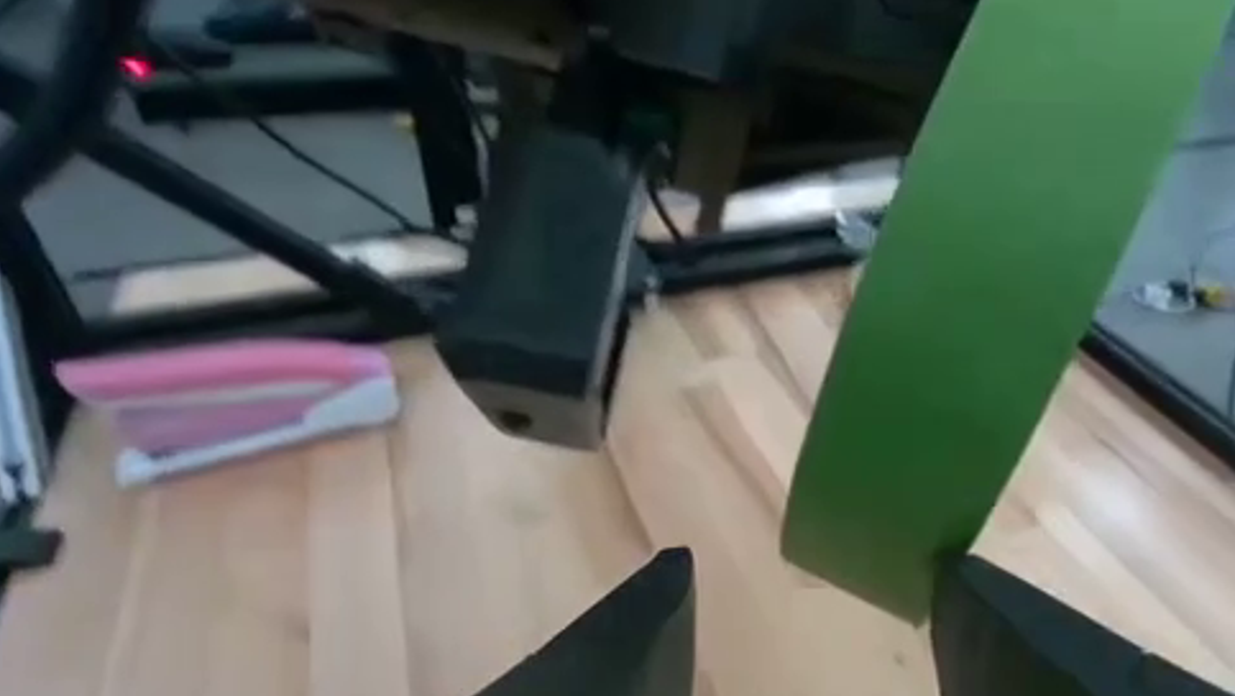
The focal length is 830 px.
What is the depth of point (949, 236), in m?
0.09
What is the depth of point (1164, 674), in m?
0.07
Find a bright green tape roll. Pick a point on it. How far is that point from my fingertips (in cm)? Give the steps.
Where the fingertips would meet: pixel (822, 581), depth ≈ 10.9 cm
Bright green tape roll: pixel (1087, 49), depth ≈ 8.9 cm
Forward = object depth - fingertip depth = 8.9 - 10.9 = -2.0 cm
Right of the fingertips ≈ 2.7 cm
Down from the fingertips ≈ -6.0 cm
Total distance = √(forward² + right² + down²) = √((-2.0)² + 2.7² + (-6.0)²) = 6.9 cm
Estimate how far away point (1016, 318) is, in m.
0.09
